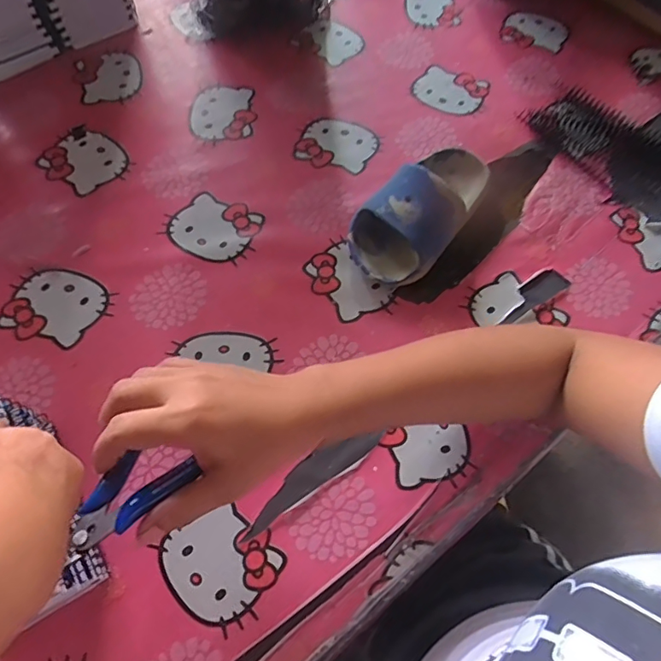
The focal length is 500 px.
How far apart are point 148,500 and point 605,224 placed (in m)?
0.477

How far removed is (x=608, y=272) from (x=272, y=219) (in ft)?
1.062

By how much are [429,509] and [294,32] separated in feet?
1.834

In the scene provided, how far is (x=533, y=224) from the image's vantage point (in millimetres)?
502

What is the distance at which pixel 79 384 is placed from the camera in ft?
1.354

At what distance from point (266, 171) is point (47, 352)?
26.9 centimetres

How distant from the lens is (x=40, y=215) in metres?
0.481

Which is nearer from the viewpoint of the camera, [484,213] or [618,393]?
[618,393]

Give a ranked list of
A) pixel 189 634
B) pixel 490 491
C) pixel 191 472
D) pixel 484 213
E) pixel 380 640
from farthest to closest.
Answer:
1. pixel 484 213
2. pixel 380 640
3. pixel 490 491
4. pixel 189 634
5. pixel 191 472

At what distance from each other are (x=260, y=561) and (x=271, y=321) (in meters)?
0.193

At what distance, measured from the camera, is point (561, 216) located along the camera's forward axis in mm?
502

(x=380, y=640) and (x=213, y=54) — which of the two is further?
(x=213, y=54)

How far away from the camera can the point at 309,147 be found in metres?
0.536

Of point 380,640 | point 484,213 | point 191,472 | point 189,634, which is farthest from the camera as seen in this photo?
point 484,213

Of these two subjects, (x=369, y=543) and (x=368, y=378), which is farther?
(x=369, y=543)

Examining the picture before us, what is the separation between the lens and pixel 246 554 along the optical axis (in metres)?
0.363

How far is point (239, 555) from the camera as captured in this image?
36.3cm

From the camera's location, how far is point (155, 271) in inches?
18.22

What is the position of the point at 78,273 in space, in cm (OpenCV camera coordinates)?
(-22.9, -5.2, 45.7)

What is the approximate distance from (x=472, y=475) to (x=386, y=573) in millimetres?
98

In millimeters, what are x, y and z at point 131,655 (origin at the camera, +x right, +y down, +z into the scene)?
(-132, 216, 335)

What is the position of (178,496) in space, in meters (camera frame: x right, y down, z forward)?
(-0.085, 0.094, 0.284)

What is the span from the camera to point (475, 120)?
1.832 ft
